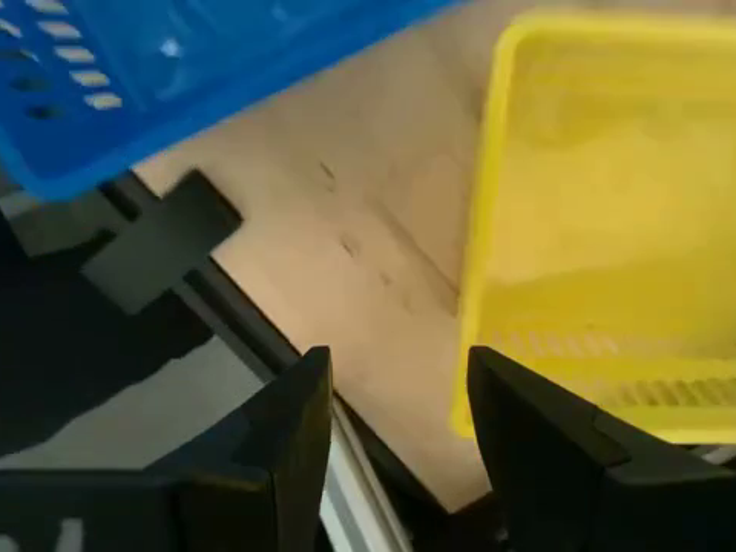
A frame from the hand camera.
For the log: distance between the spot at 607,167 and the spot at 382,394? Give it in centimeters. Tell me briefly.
Around 12.1 cm.
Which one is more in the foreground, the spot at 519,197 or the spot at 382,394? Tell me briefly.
Looks like the spot at 519,197.
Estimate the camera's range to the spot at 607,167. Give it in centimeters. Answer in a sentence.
Its depth is about 17.5 cm.
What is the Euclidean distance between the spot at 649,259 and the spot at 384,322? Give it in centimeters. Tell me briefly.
Best guess: 10.3 cm.
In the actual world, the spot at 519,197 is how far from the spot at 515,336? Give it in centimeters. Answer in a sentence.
It's about 5.4 cm.
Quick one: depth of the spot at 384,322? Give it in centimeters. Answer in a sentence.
It's about 19.4 cm away.
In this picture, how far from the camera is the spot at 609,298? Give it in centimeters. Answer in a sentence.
That's 19.4 cm.
